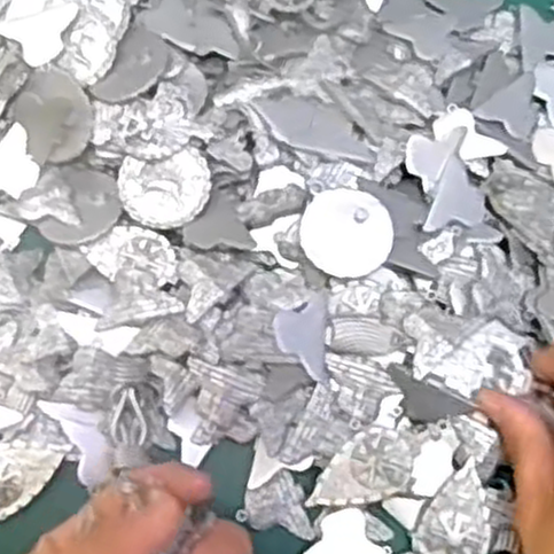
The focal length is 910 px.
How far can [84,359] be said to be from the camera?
36.5 cm

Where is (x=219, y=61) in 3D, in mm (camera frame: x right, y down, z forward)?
(-25, -96, 400)

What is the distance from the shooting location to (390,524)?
1.207 ft

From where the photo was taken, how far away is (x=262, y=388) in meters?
0.367

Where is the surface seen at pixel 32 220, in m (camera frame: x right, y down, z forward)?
(-0.102, -0.023, 0.377)

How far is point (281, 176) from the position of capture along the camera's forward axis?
384 millimetres

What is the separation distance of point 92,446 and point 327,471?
0.094 metres

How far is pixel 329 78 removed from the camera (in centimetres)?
40.0

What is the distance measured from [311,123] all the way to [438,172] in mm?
58

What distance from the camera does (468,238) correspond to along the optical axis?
0.385 m

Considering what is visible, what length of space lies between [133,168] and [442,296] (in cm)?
13.8

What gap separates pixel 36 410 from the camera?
36.8 cm

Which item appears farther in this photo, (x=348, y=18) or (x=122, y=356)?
(x=348, y=18)

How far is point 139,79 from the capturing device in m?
0.375

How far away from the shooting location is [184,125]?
37.2cm

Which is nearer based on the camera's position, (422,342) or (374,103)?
(422,342)

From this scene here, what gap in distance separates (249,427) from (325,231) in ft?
0.277

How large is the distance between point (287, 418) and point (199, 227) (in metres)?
0.084

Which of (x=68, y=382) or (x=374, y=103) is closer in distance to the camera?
(x=68, y=382)

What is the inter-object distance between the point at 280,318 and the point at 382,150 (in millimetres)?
86

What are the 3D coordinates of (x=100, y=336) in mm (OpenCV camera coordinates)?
(-71, 24, 368)
